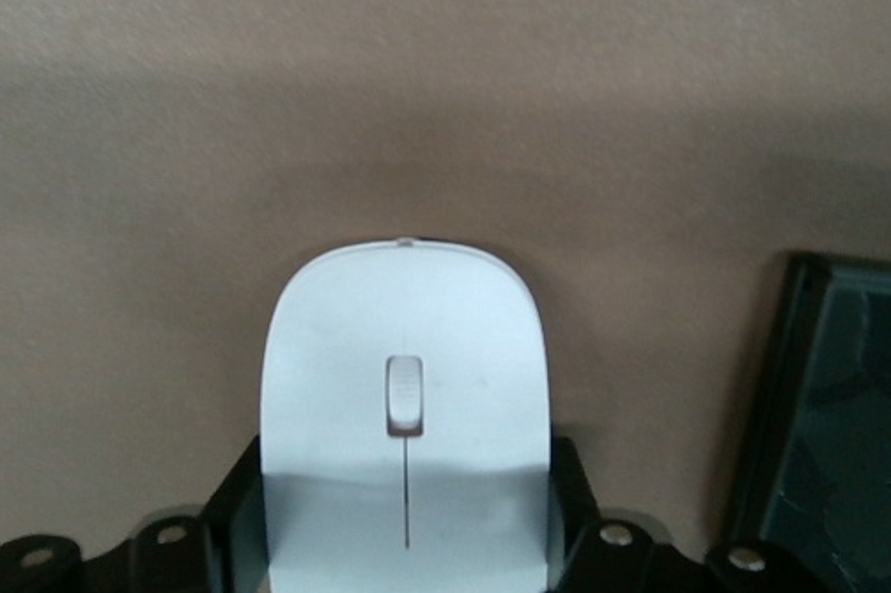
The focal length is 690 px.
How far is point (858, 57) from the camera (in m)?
0.135
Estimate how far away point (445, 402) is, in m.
0.136
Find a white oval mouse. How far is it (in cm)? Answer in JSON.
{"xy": [404, 376], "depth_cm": 13.6}
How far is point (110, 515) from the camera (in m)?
0.155
